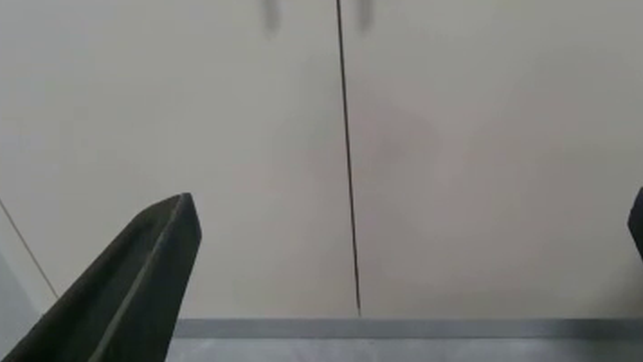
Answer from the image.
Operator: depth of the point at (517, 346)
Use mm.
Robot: Seen from the camera, the point at (517, 346) lies at a depth of 887 mm.
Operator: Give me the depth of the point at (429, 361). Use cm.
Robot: The depth of the point at (429, 361) is 88.8 cm.
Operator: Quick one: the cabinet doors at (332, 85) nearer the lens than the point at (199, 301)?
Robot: yes
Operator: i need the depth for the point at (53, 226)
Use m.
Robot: Relative to the camera, the point at (53, 226) sits at a depth of 0.733 m.
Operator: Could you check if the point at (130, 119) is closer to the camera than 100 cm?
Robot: yes
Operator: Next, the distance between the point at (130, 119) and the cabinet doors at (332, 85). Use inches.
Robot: The real-world distance between the point at (130, 119) and the cabinet doors at (332, 85) is approximately 8.3 in.
